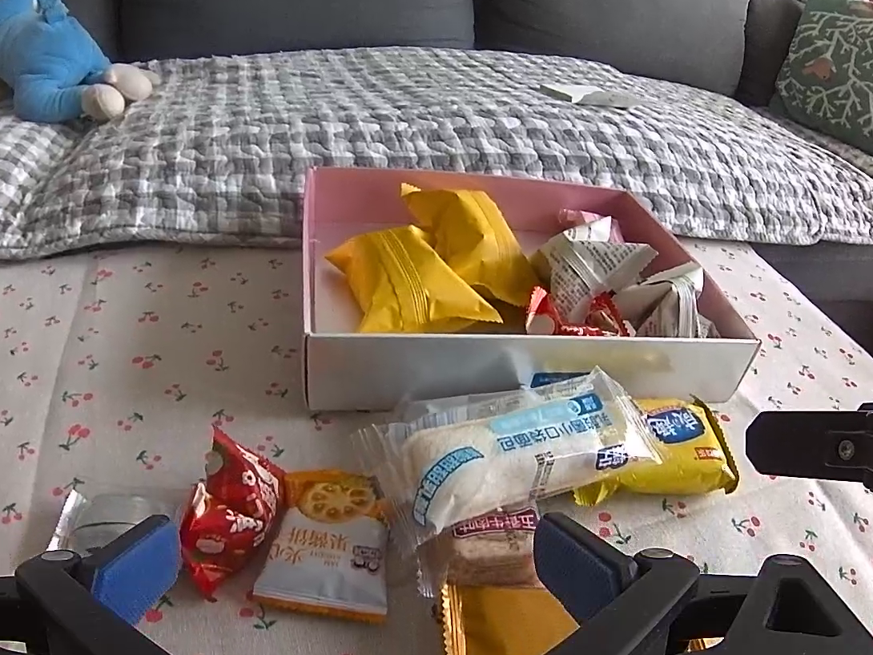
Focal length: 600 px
1. The white-blue bread pack at (x=518, y=463) is the target. Which way does the yellow pack at (x=677, y=461) have to move in the image to reach it, right or left?
(A) right
(B) left
(B)
2. in the image, relative to the blue plush toy, is the gold wrapper left or right?
(A) left
(B) right
(B)
3. For the red pack at (x=230, y=512) to end up horizontally centred in the image, which way sideways does it need to move?
(A) left
(B) right
(B)
4. For a robot that picked up the orange-white pack at (x=329, y=555), which way would it carry it to reach the yellow pack at (x=677, y=461), left or right in the frame?
(A) right
(B) left
(A)
5. To put the red pack at (x=230, y=512) where the pink box at (x=504, y=371) is, should it go right or left in the photo?
(A) right
(B) left
(A)
6. Using the blue plush toy as the baseline, is the white-blue bread pack at (x=518, y=463) closer to the camera or farther from it?
(A) closer
(B) farther
(A)
7. Tell me whether the pink box at (x=504, y=371) has to head closer to the camera or farther from the camera to reach the gold wrapper.
(A) farther
(B) closer
(B)
8. The blue plush toy is where the orange-white pack at (x=329, y=555) needs to go. Does it have to move closer to the camera or farther from the camera?
(A) farther
(B) closer
(A)
